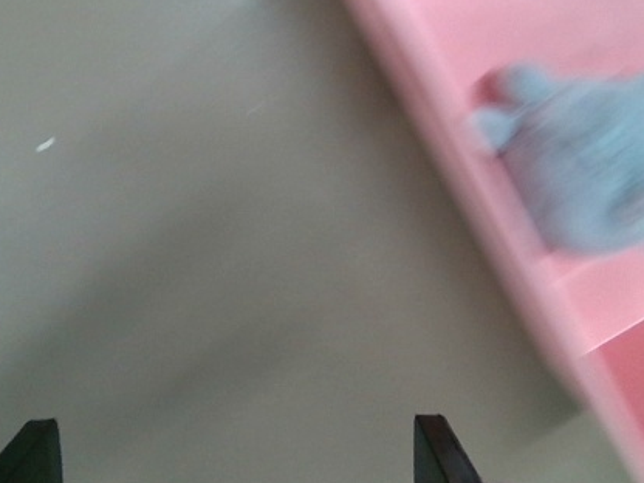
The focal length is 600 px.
The spot at pixel (528, 82) sits 33.3 centimetres from the camera.
The spot at pixel (629, 305) lies at a distance from the spot at pixel (573, 482) of about 12.7 centimetres.
The z-distance from the camera to the spot at pixel (629, 305) is 39.1 centimetres.
In camera coordinates, the spot at pixel (180, 30) has a depth of 29.8 centimetres.
